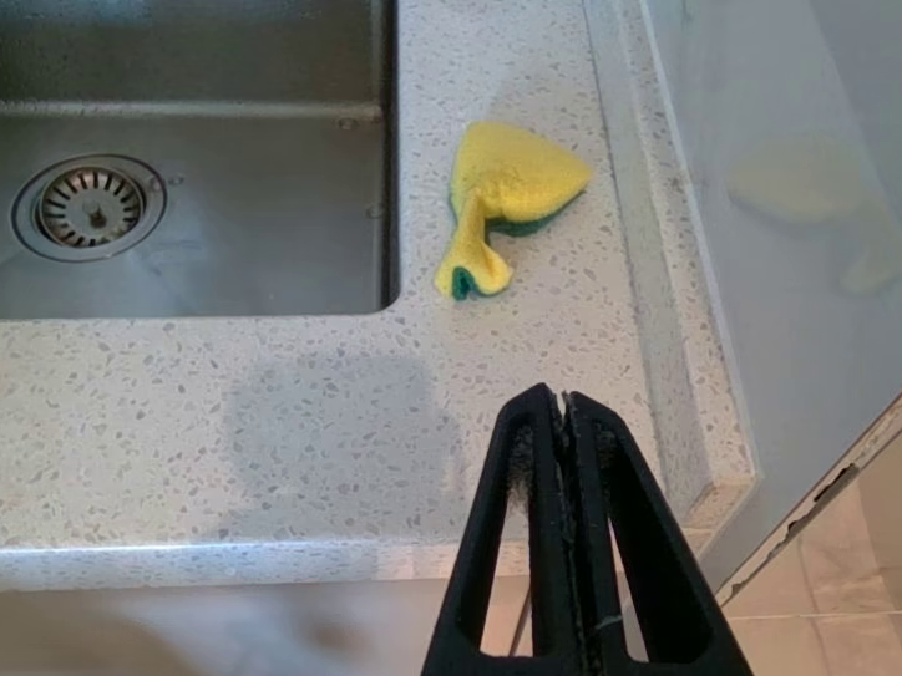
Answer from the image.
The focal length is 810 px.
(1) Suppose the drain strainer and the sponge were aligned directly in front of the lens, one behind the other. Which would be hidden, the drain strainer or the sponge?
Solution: The drain strainer
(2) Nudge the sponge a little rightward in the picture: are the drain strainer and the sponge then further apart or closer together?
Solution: Further apart
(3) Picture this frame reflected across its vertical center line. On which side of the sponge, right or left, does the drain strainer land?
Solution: Right
